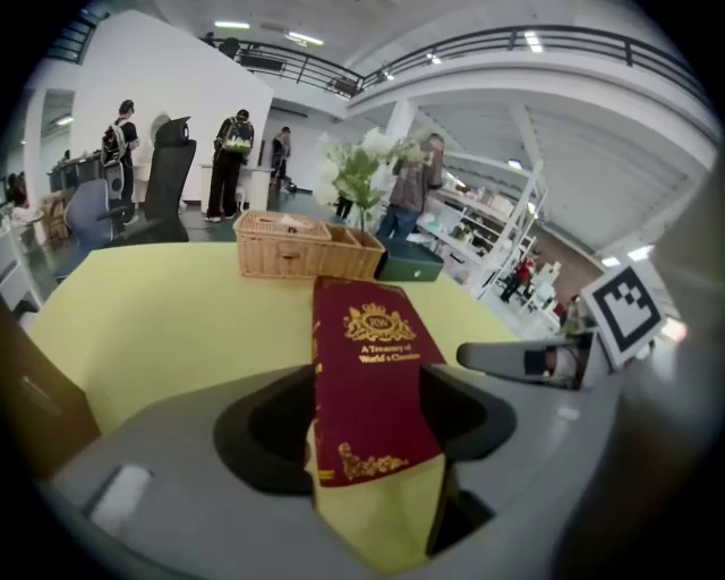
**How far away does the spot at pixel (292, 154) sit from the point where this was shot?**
Approx. 3.885 m.

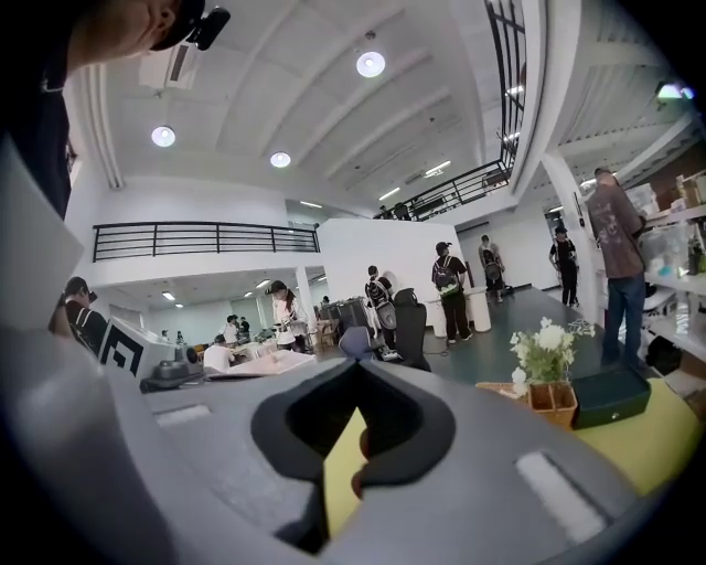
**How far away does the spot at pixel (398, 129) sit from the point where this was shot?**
Approx. 3.936 m.

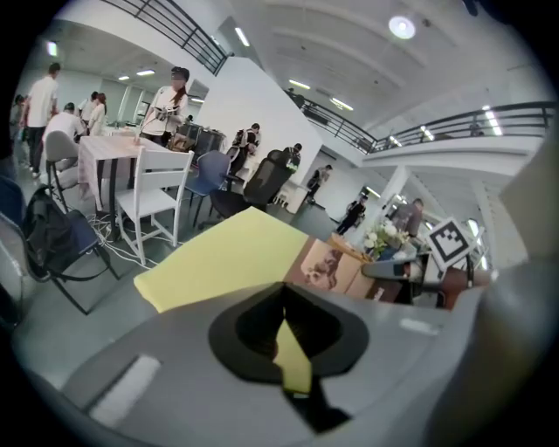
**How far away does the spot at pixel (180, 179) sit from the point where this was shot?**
Approx. 0.742 m.

